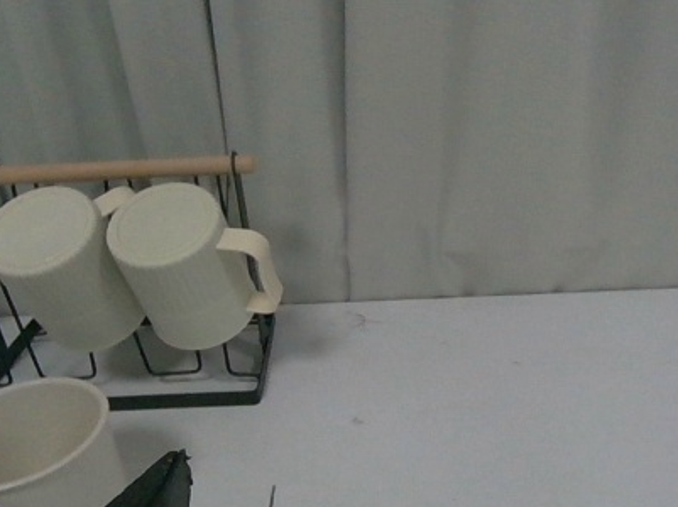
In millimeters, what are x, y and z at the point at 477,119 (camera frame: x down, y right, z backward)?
(-108, 112, -546)

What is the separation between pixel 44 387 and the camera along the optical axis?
41.6cm

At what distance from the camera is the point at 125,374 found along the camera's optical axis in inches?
22.18

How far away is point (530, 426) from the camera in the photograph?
0.484 m

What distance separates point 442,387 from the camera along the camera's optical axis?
53.3 cm

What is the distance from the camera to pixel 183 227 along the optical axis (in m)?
0.447

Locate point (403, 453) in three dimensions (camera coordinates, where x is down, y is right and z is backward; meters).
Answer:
(0.142, 0.046, -0.467)

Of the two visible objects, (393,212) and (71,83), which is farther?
(393,212)

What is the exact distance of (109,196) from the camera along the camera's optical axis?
48.1 centimetres

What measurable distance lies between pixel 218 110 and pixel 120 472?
11.14 inches

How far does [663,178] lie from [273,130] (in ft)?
1.096

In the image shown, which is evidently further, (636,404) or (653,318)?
(653,318)

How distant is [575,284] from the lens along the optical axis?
64.5 centimetres

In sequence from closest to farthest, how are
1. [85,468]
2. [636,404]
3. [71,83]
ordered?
[85,468] < [636,404] < [71,83]

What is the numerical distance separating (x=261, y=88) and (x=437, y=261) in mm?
224

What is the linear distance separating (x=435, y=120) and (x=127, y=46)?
0.785ft

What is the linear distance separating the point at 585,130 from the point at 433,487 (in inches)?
12.31

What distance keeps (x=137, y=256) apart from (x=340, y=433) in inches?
7.52

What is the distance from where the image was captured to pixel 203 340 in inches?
19.40

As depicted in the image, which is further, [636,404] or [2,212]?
[636,404]

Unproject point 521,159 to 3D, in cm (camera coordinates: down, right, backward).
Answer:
(-7.8, 15.4, -56.4)

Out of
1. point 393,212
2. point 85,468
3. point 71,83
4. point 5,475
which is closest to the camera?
point 85,468

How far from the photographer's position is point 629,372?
1.745 feet
